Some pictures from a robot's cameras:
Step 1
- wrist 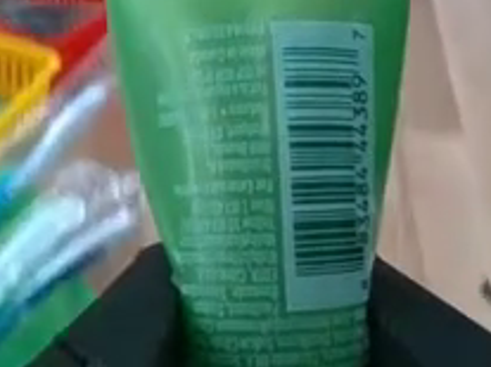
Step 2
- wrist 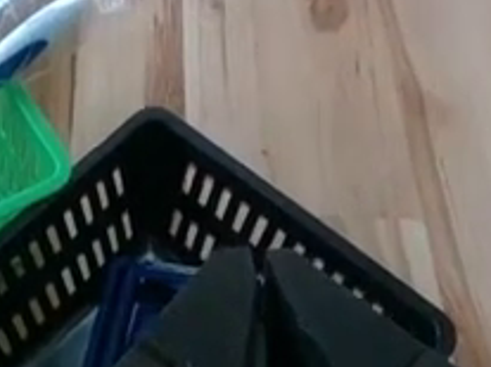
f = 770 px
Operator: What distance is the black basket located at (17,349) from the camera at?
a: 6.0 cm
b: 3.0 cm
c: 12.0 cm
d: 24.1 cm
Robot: d
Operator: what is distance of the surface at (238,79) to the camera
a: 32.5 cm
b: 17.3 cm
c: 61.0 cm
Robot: a
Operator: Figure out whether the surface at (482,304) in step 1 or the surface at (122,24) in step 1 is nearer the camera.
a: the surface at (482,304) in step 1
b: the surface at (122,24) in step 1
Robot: b
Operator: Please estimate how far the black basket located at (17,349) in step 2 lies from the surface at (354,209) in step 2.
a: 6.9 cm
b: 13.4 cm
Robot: b
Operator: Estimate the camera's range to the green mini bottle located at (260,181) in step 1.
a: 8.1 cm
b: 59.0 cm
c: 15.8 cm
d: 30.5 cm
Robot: a
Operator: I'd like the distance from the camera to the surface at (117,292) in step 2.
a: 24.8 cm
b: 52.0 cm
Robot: a
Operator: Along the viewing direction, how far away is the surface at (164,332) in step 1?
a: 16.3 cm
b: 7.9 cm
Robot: b
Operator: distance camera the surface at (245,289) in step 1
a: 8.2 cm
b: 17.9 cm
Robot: a
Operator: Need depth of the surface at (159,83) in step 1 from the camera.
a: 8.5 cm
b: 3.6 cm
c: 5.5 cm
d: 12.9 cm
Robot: a
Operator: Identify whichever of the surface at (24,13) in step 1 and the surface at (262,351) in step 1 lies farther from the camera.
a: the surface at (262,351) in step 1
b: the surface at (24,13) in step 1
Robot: b
